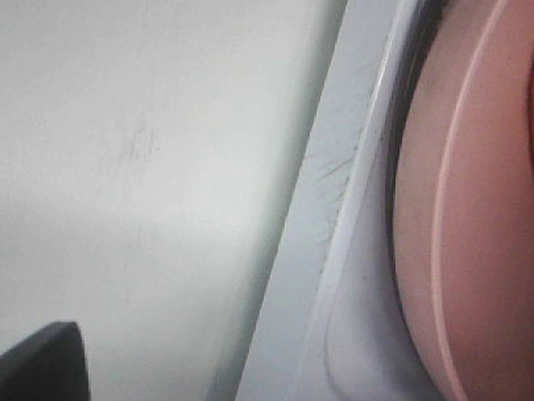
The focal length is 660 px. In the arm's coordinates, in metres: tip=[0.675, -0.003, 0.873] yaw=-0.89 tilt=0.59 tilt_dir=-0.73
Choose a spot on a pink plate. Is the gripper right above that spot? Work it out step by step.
Pink plate: pixel (493, 267)
Spot straight below the gripper: (105, 213)
Error right in the image ≈ 0.123 m
Error up in the image ≈ -0.026 m
Image right, in the arm's axes = (cos(yaw), sin(yaw)) = (cos(-0.89), sin(-0.89)) = (0.629, -0.777)
Image up, in the arm's axes = (-sin(yaw), cos(yaw)) = (0.777, 0.629)
Move = error right × image right + error up × image up = 0.123 × (0.629, -0.777) + (-0.026) × (0.777, 0.629) = (0.057, -0.112) m
Goal = tip + move = (0.675, -0.003) + (0.057, -0.112) = (0.732, -0.115) m
Distance to move = √(0.057² + (-0.112)²) = 0.126 m
Lined up (within 0.02 m)? 0.126 ≥ 0.02, so no
